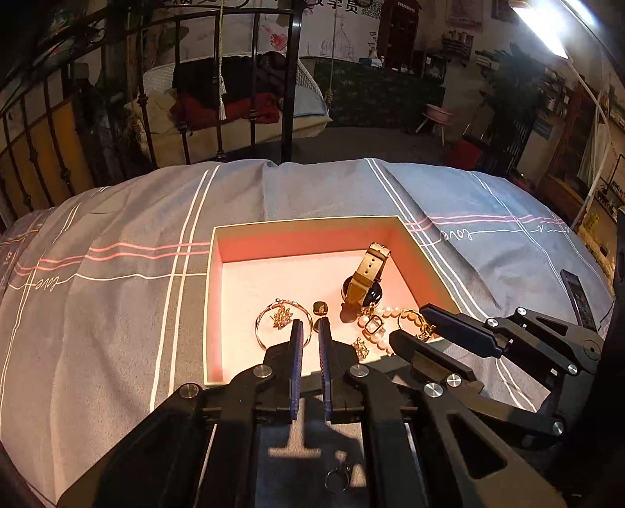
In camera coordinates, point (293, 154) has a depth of 156.6 centimeters.
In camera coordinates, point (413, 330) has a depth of 20.9 centimeters.
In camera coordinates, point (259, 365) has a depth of 8.1 centimeters.
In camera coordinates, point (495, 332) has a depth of 10.2 centimeters.
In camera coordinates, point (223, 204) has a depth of 30.9 centimeters.
